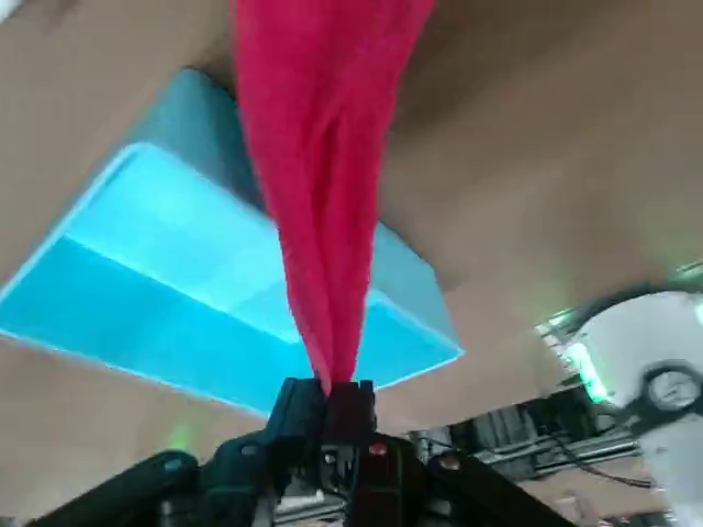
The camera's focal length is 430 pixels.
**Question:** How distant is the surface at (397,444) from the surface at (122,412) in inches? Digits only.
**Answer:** 29.9

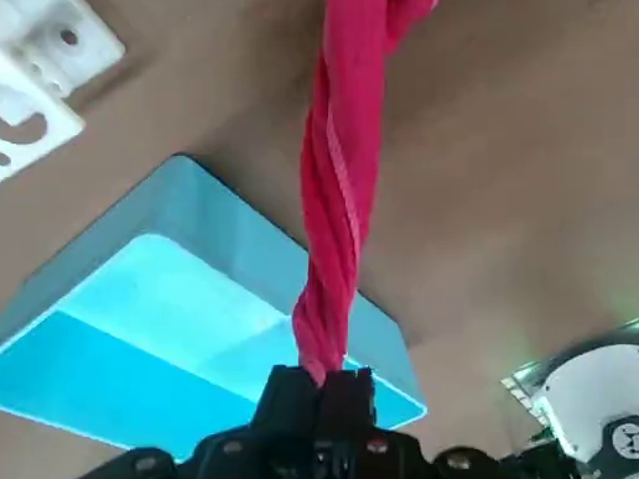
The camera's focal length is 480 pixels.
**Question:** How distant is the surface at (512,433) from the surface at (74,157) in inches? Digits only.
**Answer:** 28.5

